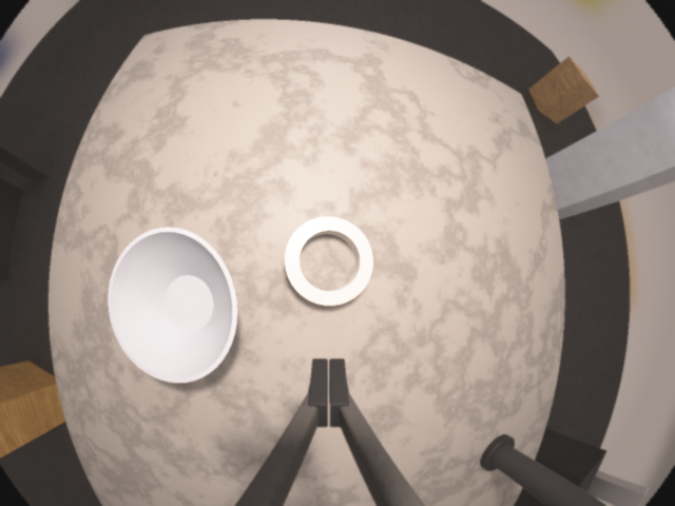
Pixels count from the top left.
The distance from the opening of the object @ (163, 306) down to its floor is 6.9cm.
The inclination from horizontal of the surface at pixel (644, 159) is 90°.
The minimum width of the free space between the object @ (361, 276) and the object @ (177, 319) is 7.1cm.
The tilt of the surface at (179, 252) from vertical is 33°.
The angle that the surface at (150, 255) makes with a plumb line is 31°.
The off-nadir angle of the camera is 14°.
